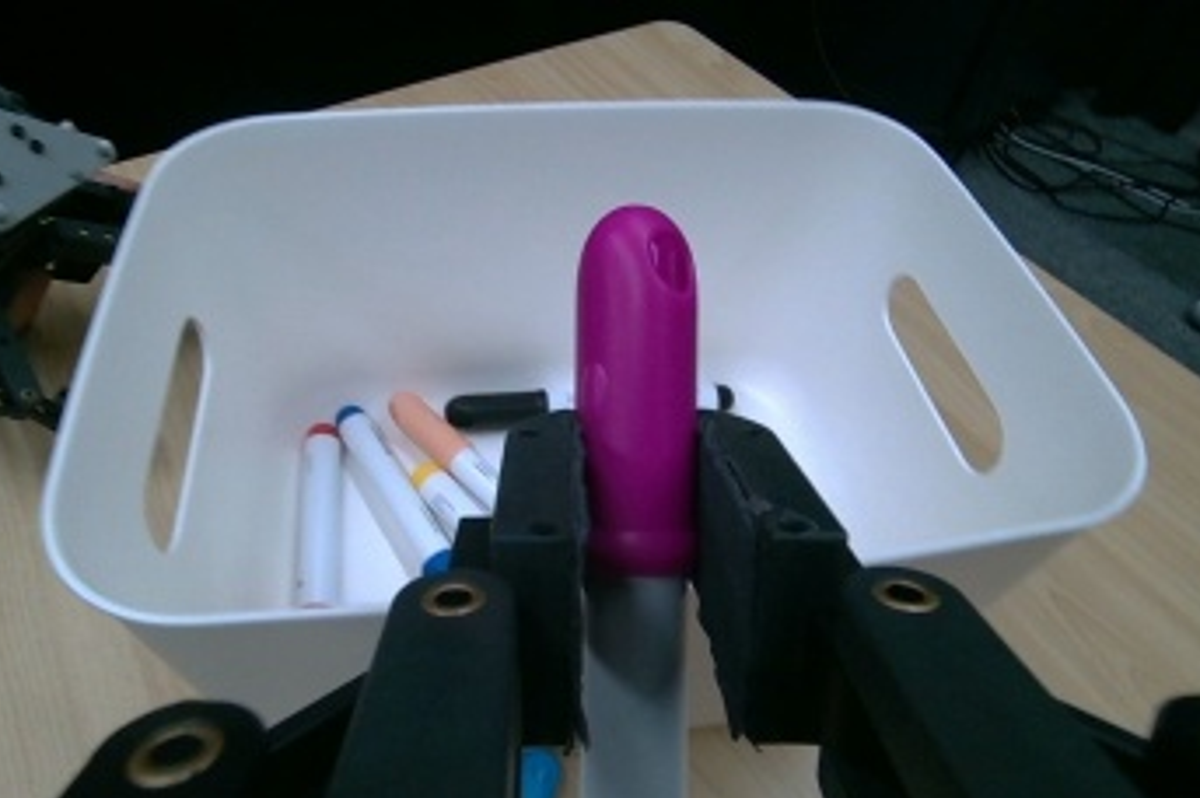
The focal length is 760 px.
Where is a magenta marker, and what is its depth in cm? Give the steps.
Pixel: (638, 274)
Edge pixels: (575, 390), (694, 393)
Size in pixels = sqrt((694 - 575)^2 + (393 - 390)^2) = 119 px
True size ≈ 1.5 cm
Depth = focal length * true size / size in pixels = 760 * 1.5 / 119 = 9.6 cm
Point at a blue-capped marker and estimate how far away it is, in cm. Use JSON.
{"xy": [400, 512], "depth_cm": 32.0}
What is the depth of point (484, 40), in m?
1.486
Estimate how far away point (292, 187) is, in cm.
26.7
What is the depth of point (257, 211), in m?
0.267
